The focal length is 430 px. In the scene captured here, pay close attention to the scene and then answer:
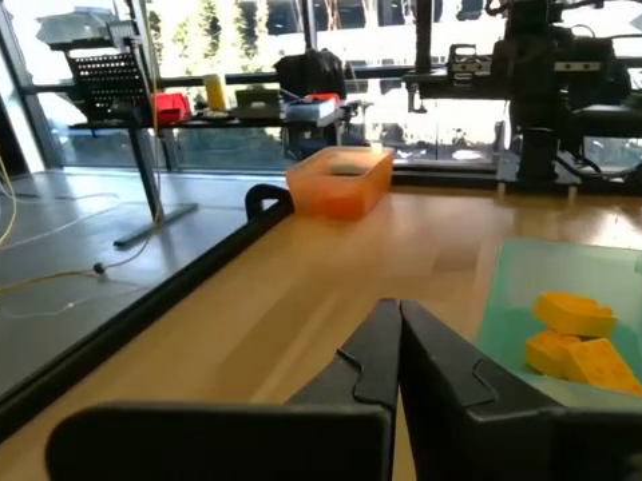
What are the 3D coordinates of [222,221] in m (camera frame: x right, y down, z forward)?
(-0.715, -0.143, 3.266)

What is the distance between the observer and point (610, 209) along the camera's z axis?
1.922ft

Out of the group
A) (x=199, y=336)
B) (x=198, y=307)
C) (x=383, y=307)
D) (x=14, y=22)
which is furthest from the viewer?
(x=14, y=22)

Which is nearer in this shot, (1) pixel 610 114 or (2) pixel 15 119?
(1) pixel 610 114

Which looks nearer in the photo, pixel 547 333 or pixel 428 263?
pixel 547 333

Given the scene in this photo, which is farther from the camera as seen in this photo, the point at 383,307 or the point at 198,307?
the point at 198,307

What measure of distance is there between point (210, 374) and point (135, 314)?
11.8 centimetres

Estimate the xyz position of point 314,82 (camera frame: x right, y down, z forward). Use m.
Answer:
(-0.031, -0.959, 2.637)

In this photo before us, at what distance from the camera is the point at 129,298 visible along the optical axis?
2.383m

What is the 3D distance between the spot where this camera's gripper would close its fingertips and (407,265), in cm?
38.7

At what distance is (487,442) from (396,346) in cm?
3.0

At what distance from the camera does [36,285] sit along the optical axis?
2.633 m

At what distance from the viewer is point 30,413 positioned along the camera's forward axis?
328 millimetres

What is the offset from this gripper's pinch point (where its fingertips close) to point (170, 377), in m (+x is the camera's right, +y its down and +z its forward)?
(-0.137, 0.088, 0.241)

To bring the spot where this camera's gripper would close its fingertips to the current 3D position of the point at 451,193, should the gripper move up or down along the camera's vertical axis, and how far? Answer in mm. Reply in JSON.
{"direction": "up", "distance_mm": 100}

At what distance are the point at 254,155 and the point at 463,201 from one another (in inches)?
134.50

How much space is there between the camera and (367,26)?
122.27 inches

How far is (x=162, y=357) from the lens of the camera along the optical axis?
0.374 meters

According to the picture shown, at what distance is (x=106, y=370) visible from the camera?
0.365 metres

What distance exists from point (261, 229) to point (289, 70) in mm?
2359

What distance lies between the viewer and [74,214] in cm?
368.8

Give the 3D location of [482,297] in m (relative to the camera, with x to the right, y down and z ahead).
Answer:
(0.159, 0.056, 0.414)

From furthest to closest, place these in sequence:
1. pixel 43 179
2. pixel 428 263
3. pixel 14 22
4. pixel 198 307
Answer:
pixel 43 179 → pixel 14 22 → pixel 428 263 → pixel 198 307

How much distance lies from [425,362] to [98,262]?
308.1 centimetres

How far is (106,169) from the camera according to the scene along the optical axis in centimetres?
488.7

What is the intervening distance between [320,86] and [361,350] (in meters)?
2.730

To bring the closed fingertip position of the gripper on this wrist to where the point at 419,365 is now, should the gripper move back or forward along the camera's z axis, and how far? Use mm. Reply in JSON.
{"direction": "back", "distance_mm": 30}
